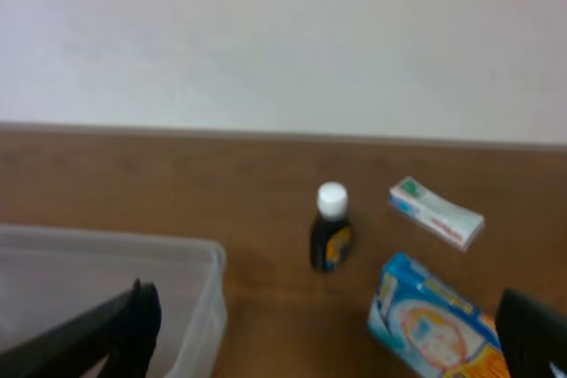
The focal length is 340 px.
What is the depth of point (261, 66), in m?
0.554
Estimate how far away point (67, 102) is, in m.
0.605
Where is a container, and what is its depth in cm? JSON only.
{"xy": [65, 269], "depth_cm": 34.1}
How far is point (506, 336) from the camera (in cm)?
9.0
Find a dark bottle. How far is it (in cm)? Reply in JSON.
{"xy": [332, 229], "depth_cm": 36.4}
